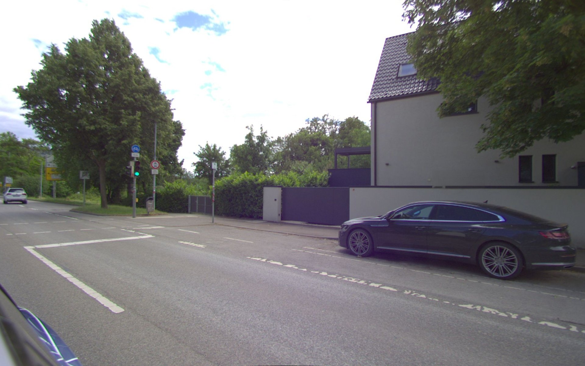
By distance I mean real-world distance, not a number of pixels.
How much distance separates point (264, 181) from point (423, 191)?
8105 millimetres

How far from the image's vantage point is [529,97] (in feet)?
23.2

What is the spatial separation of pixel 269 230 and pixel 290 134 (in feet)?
166

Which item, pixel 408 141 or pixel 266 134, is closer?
pixel 408 141

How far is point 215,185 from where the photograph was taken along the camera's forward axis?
21.8 m

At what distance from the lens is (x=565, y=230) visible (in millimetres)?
5200

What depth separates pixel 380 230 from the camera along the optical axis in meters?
6.99

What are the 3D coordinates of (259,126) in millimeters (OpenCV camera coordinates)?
(-4425, -8264, 46574)

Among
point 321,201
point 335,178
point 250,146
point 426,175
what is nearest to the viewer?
point 321,201

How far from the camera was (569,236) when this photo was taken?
5.16 m

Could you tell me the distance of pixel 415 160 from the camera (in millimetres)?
15102

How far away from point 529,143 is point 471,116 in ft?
21.6

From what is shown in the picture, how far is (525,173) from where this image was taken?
13.9 metres

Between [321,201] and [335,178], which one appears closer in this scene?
[321,201]

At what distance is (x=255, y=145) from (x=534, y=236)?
43311 mm

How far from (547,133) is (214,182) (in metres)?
18.9

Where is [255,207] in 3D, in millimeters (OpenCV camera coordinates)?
(-1721, 1348, 16292)

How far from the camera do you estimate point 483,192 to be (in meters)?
9.47

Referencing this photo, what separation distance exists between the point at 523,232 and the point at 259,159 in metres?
42.2

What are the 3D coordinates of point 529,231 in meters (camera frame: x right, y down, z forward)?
(4.30, 0.86, 5.43)

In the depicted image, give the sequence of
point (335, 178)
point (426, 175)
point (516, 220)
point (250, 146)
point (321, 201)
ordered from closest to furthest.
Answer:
point (516, 220) < point (321, 201) < point (426, 175) < point (335, 178) < point (250, 146)

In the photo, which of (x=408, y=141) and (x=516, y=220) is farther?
(x=408, y=141)

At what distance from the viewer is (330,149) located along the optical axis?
63407 millimetres
